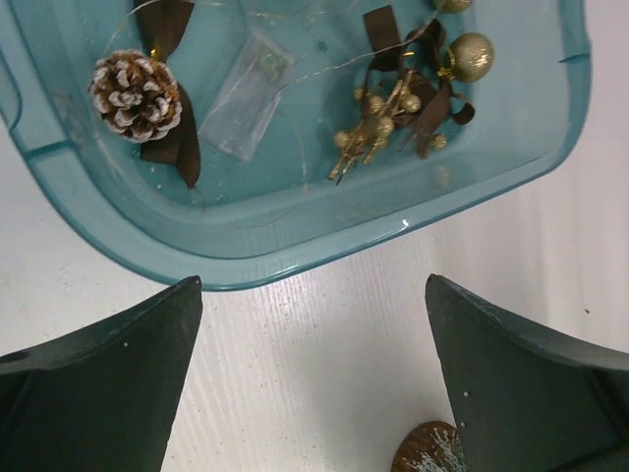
[request] If this photo were rotated 90 degrees clockwise, would the pine cone at <134, 90> end up above or below the ribbed gold ball at <473, 48>?
[reply] above
[request] Told to pick the object farther right in the photo, which should the robot choose: the ribbed gold ball at <473, 48> or the pine cone at <134, 90>?
[reply] the ribbed gold ball
[request] If the gripper slid straight sideways into the brown ribbon bow at <162, 20>, which side of the brown ribbon bow at <162, 20>, as the camera sees it, would not take the hit, left or right?
[reply] left
[request] Sorting objects by depth in ascending order, with depth measured from the camera, which comes first, the pine cone at <134, 90> or the ribbed gold ball at <473, 48>?
[reply] the pine cone
[request] If something struck the brown ribbon bow at <162, 20> on its right as seen in the photo, would the brown ribbon bow at <162, 20> move toward the middle or the edge of the frame?
[reply] the edge
